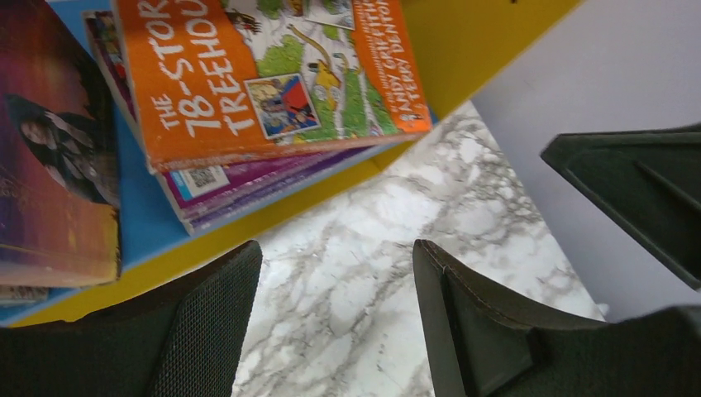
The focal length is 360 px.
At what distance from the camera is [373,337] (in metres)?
0.425

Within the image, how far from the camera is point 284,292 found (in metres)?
0.399

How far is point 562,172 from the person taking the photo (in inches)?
6.67

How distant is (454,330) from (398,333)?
14.58 inches

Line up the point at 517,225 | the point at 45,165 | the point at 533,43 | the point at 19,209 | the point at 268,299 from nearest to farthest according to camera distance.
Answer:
1. the point at 19,209
2. the point at 45,165
3. the point at 533,43
4. the point at 268,299
5. the point at 517,225

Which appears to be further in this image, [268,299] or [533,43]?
[268,299]

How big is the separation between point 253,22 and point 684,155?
0.769 feet

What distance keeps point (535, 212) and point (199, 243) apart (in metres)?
0.536

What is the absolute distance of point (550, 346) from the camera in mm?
49

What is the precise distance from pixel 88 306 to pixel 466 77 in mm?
404

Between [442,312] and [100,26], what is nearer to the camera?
[442,312]

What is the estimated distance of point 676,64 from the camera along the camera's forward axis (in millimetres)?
443

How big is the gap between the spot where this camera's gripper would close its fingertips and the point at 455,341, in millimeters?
69

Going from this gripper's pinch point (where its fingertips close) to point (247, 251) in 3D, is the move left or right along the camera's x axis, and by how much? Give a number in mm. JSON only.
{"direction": "left", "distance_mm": 31}

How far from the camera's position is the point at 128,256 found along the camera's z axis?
22.5 centimetres

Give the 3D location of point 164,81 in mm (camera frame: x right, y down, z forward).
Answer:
(-103, -66, 193)

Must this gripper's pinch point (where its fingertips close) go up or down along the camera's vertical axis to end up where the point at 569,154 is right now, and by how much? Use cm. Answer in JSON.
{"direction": "up", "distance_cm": 4.1}

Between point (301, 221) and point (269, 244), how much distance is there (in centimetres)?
4.8

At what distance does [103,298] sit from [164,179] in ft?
0.626

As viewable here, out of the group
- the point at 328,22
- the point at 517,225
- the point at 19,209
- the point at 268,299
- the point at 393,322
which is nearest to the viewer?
the point at 19,209

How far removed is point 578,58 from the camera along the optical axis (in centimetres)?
52.3

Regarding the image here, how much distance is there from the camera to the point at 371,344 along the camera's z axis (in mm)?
421

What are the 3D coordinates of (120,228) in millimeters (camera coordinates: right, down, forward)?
(-148, 16, 225)

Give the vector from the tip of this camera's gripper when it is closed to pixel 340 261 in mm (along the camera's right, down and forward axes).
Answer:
(-9, 53, 290)

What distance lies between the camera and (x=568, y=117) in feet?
1.858

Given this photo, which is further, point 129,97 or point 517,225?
point 517,225

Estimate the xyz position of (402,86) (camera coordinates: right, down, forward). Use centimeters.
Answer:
(3.8, -9.0, 27.5)
